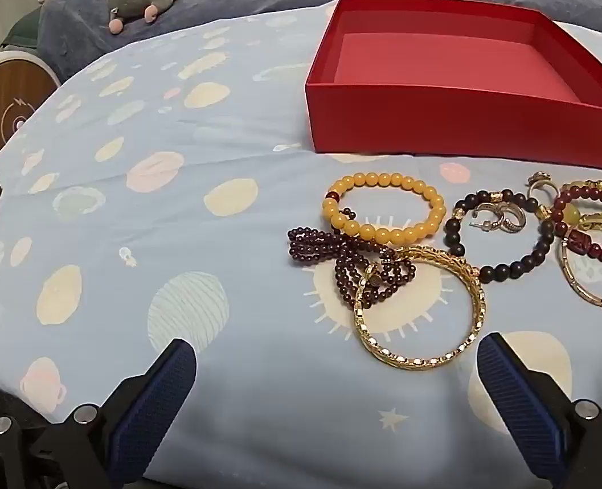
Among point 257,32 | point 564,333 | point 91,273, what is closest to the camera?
point 564,333

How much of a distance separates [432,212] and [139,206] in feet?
0.62

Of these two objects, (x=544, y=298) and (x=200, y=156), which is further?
(x=200, y=156)

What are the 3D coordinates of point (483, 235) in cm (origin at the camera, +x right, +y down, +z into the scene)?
(9.5, -0.4, 16.6)

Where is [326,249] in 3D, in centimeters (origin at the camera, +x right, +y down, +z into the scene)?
(1.2, 0.2, 16.8)

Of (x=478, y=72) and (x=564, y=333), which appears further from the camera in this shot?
(x=478, y=72)

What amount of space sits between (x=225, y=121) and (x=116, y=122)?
5.79 inches

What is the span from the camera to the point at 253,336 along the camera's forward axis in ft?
0.51

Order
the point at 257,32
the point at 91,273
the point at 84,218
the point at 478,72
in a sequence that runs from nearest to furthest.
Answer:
the point at 91,273 → the point at 84,218 → the point at 478,72 → the point at 257,32

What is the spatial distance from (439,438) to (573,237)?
129 mm

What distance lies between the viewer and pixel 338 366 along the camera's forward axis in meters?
0.14

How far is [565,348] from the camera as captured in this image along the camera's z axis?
0.394ft

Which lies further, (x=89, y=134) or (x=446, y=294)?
(x=89, y=134)

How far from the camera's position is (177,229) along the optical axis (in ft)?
0.67

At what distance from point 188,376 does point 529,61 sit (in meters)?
0.41

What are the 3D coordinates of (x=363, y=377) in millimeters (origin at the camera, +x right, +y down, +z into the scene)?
(25, 55, 135)

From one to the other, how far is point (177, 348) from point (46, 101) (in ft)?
2.03

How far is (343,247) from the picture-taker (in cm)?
16.7

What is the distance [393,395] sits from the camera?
0.13 meters

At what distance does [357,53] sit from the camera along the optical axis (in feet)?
1.04

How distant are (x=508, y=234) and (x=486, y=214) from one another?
18mm

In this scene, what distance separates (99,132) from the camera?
316 millimetres

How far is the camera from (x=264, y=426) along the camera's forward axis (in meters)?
0.13
